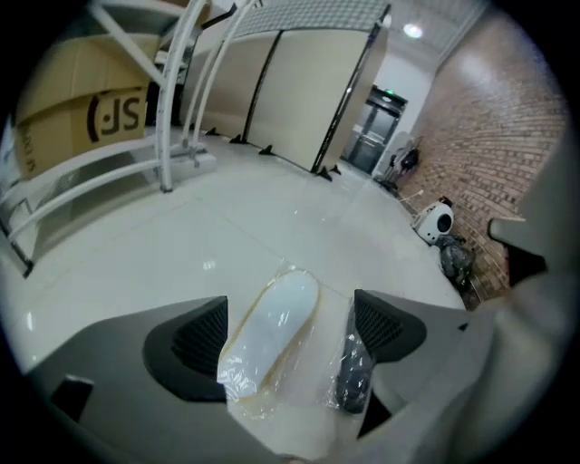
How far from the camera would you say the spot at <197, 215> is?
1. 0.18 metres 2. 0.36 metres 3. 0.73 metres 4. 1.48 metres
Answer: 2. 0.36 metres
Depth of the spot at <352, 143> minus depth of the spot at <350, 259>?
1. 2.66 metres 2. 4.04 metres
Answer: 2. 4.04 metres
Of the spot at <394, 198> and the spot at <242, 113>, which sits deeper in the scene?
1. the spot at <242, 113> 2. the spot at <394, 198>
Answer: 2. the spot at <394, 198>
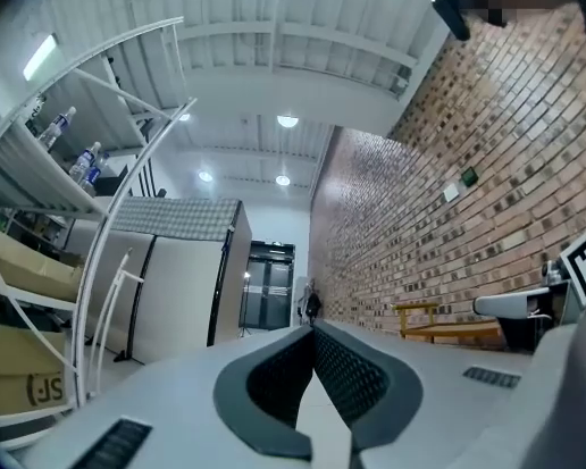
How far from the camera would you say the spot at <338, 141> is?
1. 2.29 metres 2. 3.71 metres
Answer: 2. 3.71 metres
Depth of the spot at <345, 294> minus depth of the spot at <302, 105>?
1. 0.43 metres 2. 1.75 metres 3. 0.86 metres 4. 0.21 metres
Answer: 3. 0.86 metres
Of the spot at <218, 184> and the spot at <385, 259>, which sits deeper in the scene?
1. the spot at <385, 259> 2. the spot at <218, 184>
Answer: 2. the spot at <218, 184>
